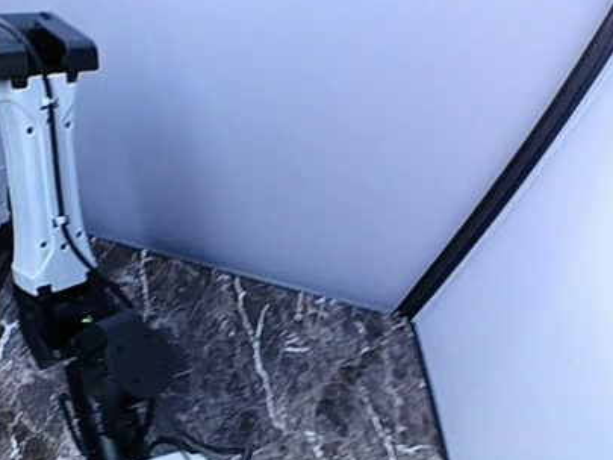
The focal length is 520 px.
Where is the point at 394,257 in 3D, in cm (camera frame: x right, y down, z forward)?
(16.4, 5.2, 96.0)

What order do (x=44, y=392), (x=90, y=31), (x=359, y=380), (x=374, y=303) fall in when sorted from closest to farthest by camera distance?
(x=44, y=392) < (x=90, y=31) < (x=359, y=380) < (x=374, y=303)

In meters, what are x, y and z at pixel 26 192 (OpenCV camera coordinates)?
(-0.219, -0.030, 0.366)

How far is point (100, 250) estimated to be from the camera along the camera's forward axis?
2.518 feet

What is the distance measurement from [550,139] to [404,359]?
1.487 ft

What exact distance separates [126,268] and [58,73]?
0.453m

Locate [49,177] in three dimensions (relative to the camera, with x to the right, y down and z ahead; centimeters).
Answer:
(-20.2, -4.2, 37.3)

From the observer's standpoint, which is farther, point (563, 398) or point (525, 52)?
point (525, 52)

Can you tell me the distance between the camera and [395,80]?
72.8 centimetres

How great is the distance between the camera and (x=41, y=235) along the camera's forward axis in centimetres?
37.7

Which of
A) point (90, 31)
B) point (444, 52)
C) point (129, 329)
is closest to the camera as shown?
point (129, 329)

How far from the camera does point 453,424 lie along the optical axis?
81.7cm

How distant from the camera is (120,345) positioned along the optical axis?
0.354 metres

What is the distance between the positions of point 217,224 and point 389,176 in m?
0.296

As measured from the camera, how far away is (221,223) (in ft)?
2.811

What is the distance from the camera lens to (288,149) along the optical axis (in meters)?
0.781

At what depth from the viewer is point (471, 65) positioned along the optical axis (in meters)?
0.723

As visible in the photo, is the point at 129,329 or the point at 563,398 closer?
the point at 129,329

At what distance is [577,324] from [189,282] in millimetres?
589

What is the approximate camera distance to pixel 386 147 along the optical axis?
801mm

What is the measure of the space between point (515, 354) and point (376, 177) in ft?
1.174

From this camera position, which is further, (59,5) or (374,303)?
(374,303)

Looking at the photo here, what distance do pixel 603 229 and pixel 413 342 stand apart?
41.9cm
